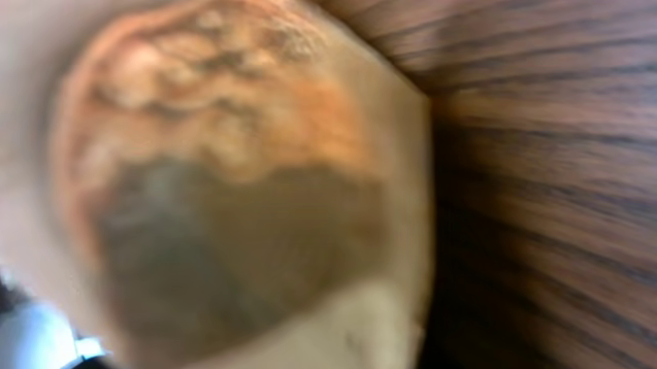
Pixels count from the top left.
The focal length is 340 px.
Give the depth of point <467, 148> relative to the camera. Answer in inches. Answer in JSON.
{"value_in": 2.7}
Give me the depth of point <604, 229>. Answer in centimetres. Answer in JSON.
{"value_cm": 5.0}
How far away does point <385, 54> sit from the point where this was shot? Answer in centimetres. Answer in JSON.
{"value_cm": 8.4}
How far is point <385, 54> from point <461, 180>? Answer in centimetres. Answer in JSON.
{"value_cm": 3.8}
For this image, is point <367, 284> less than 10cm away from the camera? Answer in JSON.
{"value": true}
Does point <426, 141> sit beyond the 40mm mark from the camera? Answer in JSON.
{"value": true}
